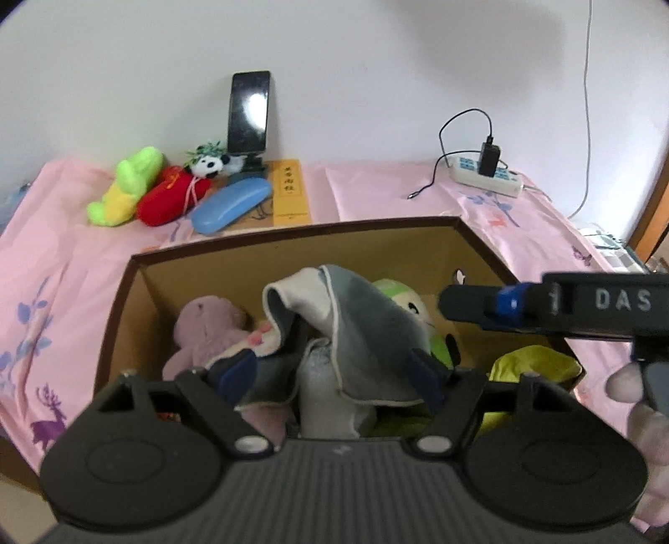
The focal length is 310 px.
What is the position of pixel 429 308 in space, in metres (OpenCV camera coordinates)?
(0.095, 0.033, 0.341)

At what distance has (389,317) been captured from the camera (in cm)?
19.6

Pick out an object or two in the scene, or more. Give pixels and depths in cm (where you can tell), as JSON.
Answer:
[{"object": "purple deer", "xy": [47, 429]}, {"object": "box", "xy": [126, 301], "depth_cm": 19.2}]

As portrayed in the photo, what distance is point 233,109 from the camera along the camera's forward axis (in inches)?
18.10

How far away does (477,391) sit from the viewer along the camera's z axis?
3.26 inches

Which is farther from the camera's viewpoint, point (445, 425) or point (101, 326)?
point (101, 326)

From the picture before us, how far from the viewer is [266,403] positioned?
0.193m

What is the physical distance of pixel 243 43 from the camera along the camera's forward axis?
1.345ft

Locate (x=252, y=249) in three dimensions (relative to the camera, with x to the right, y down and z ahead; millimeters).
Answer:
(-77, -25, 252)

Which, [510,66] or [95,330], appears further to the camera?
[510,66]

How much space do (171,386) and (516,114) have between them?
0.809 meters

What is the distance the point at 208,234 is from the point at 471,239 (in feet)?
1.097

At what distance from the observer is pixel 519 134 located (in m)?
0.624

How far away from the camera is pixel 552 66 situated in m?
0.494

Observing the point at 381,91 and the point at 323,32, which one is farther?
the point at 381,91

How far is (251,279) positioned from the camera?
0.890 feet

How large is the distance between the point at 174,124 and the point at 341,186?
354 mm

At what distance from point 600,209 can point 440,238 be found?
1048mm
